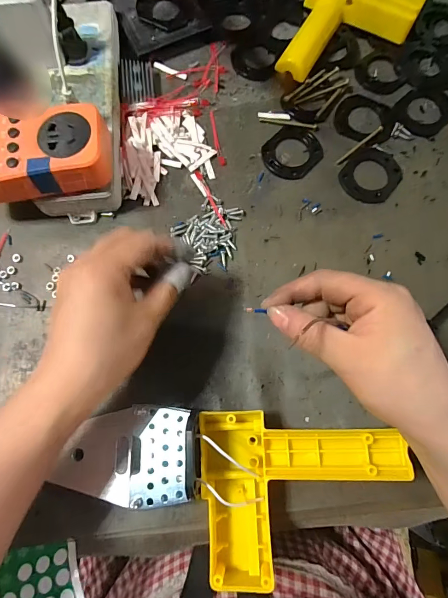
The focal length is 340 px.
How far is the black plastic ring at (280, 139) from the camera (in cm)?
33.8
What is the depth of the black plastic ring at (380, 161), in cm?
33.2
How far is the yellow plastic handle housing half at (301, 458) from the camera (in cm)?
24.8
